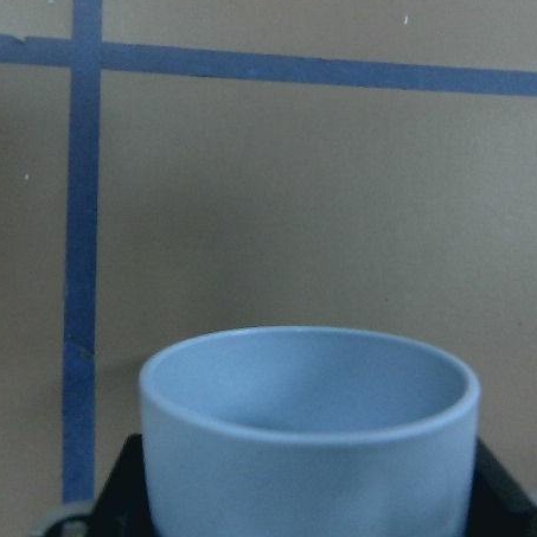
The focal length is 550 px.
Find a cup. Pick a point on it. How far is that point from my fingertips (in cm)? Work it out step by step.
Where the fingertips would meet: at (298, 452), depth ≈ 16.0 cm
Cup: at (248, 462), depth ≈ 11.8 cm
Ahead = object depth - fingertip depth = 11.8 - 16.0 = -4.2 cm
Right of the fingertips ≈ -1.4 cm
Down from the fingertips ≈ -1.3 cm
Distance = √(ahead² + right² + down²) = √((-4.2)² + (-1.4)² + (-1.3)²) = 4.6 cm
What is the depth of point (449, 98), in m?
0.211
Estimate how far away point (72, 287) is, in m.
0.182
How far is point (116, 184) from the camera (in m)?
0.187
